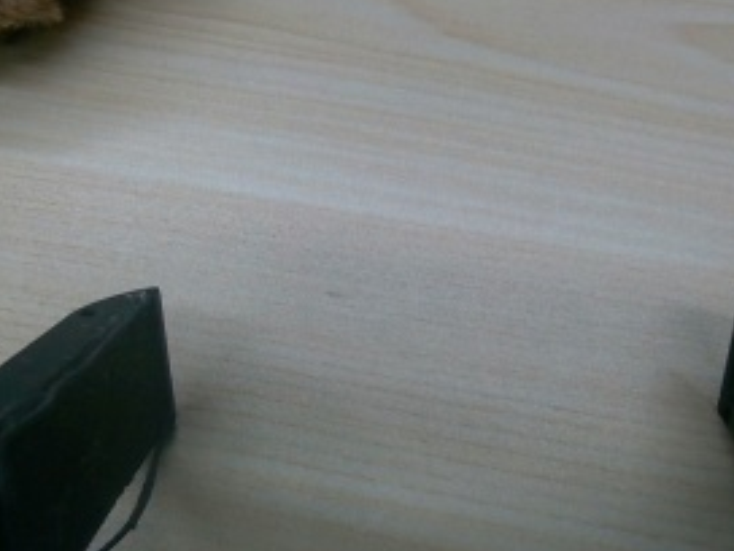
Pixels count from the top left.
Is the distance from the camera to the spot at (659,422) smaller than the distance from the camera to the spot at (103,9)?
yes
Of the two, the spot at (349,130) and the spot at (613,403), which one is farther back? Answer in a sentence.
Given the spot at (349,130) and the spot at (613,403), the farther one from the lens is the spot at (349,130).
How far away from the viewer does the spot at (368,279) sit? Tell me briefly.
The spot at (368,279) is at a depth of 111 mm.
If I'm looking through this camera, how far away is the spot at (627,279)? Answer in a sentence.
In this image, the depth of the spot at (627,279) is roughly 108 mm.
